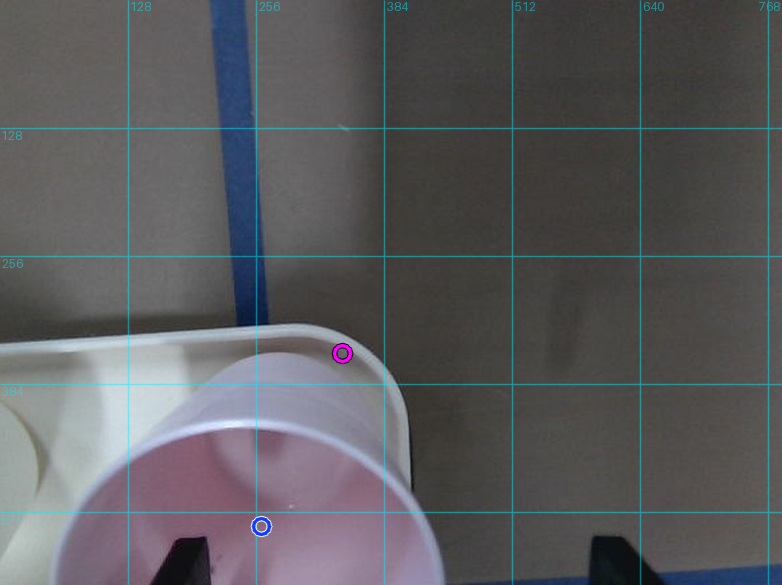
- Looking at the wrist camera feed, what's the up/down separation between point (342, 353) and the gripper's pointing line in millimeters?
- 45 millimeters up.
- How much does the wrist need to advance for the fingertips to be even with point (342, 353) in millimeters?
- About 38 millimeters.
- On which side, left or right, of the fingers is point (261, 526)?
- Left.
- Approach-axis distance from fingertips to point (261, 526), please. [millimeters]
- About 33 millimeters.
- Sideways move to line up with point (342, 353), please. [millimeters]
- 17 millimeters left.
